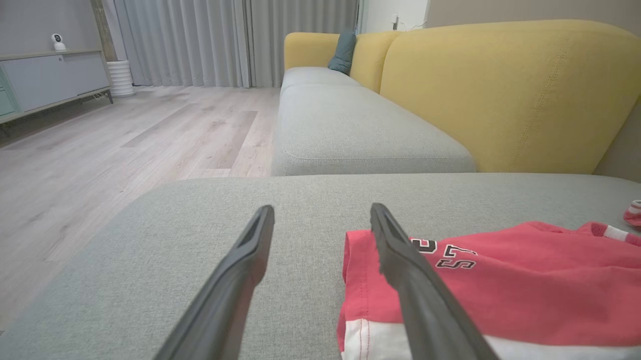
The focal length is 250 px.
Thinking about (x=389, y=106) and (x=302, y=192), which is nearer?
(x=302, y=192)

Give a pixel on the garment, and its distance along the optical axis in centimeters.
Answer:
[526,280], 17.8 centimeters

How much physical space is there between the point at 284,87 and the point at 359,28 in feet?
6.724

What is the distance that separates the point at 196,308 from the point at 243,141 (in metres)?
1.647

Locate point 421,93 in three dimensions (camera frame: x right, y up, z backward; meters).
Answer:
(0.434, 0.419, -1.038)

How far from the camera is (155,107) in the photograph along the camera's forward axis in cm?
228.6

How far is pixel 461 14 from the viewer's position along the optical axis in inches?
48.64

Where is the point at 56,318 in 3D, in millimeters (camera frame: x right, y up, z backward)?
(-241, -118, -208)

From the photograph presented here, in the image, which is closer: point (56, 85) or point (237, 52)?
point (56, 85)

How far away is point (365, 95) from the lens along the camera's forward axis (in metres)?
1.213

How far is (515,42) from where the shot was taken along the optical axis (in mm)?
605

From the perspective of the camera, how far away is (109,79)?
2325 mm

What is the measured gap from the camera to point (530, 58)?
0.559m

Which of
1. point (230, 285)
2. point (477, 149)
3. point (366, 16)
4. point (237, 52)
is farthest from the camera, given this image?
point (237, 52)

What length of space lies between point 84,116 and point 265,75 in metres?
2.148

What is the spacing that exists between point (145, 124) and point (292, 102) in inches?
57.43

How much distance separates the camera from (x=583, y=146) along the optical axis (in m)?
0.590

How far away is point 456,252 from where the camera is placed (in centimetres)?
18.7
